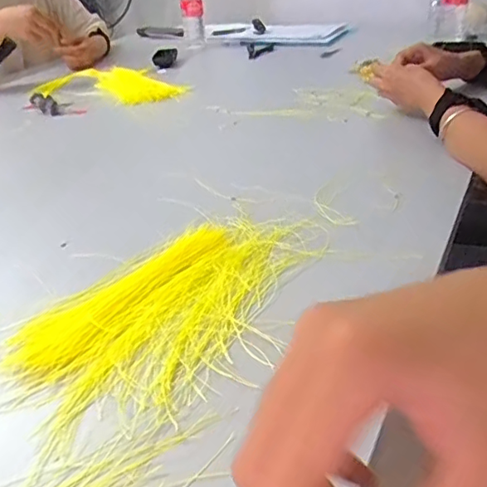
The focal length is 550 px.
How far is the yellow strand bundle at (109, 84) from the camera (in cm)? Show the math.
Opposite edges: (45, 82), (182, 94)
Real span ≈ 28.1 cm
Apparent span = √((182 − 45)² + (94 − 82)²) = 138 px
Distance = focal length × real span / apparent span = 550 × 28.1 / 138 = 112.0 cm
